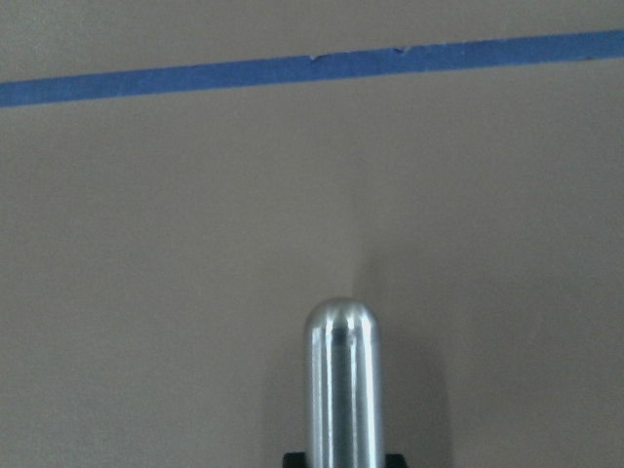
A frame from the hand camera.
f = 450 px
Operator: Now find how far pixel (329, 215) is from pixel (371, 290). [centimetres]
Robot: 3.2 centimetres
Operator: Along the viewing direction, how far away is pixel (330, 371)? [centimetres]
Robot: 15.8 centimetres
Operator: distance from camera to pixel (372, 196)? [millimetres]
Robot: 167 millimetres
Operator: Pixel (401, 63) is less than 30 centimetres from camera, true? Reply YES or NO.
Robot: YES
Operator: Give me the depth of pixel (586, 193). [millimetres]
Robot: 161 millimetres
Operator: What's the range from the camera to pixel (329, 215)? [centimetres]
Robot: 16.8 centimetres
